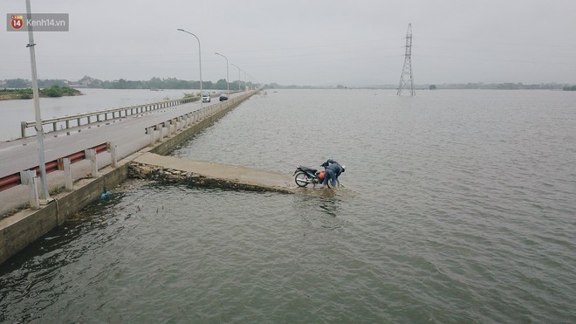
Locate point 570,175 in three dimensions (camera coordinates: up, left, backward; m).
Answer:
(-0.69, -14.97, -20.72)

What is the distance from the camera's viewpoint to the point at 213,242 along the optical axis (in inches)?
430

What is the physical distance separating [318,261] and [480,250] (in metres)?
4.66

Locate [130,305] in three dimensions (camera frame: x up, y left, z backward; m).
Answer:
(-2.85, 3.13, -7.77)

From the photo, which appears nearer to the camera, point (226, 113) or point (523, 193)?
point (523, 193)

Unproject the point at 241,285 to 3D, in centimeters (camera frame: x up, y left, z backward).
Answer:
(-273, 104, -868)

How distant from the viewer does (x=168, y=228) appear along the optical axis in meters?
11.9

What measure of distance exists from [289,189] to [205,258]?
6.24 metres

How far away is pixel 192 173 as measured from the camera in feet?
55.3

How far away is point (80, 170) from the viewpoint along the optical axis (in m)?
15.1

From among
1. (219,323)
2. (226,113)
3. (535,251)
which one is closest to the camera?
(219,323)

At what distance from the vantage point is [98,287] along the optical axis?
331 inches

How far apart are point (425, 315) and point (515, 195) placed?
37.2 feet

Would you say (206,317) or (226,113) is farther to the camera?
(226,113)

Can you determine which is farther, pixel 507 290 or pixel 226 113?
pixel 226 113

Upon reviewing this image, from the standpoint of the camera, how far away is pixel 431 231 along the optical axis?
39.8 ft

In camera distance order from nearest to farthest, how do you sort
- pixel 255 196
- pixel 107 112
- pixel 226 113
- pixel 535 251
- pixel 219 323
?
pixel 219 323
pixel 535 251
pixel 255 196
pixel 107 112
pixel 226 113

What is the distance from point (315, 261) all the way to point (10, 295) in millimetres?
6629

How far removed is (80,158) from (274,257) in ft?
27.4

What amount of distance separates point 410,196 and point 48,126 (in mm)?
43176

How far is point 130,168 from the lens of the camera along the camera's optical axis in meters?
17.4

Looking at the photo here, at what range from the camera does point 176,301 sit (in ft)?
26.1

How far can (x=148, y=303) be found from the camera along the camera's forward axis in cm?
784
